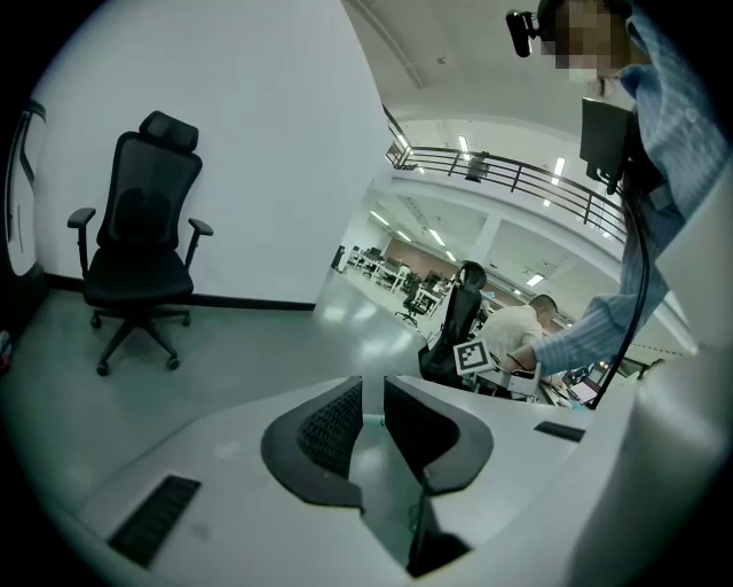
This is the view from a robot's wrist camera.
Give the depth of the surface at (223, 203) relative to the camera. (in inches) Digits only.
34.4
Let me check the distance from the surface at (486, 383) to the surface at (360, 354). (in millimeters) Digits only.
1571
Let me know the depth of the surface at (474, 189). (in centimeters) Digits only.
253.3
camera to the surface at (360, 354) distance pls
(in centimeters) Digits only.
170.8
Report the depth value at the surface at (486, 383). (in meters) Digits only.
0.243
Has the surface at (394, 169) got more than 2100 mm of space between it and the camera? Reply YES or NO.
YES.
